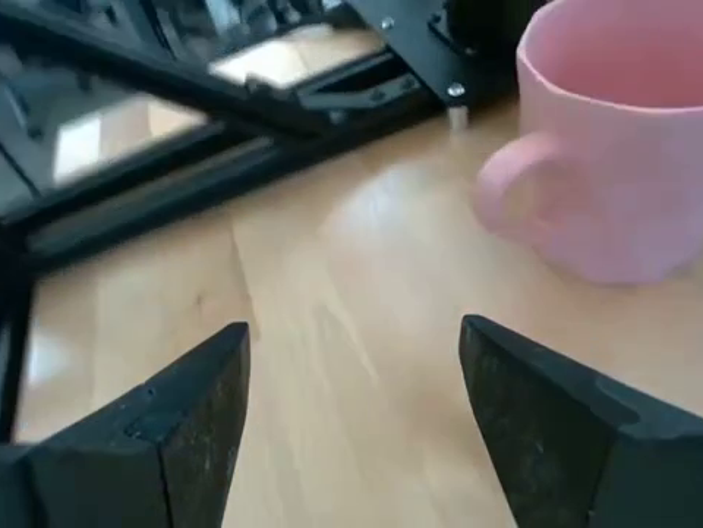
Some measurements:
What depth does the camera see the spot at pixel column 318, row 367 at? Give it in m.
Around 0.221 m.
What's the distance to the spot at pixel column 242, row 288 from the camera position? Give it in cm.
Looks like 26.0 cm.
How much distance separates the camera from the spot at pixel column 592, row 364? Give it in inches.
The camera is 7.8 in from the spot at pixel column 592, row 364.
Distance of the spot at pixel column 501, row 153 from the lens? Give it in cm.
Depth: 17.2 cm.
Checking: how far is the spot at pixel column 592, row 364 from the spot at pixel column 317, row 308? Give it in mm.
About 123 mm, straight-line.
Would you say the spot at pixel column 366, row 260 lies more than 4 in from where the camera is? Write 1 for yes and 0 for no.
1
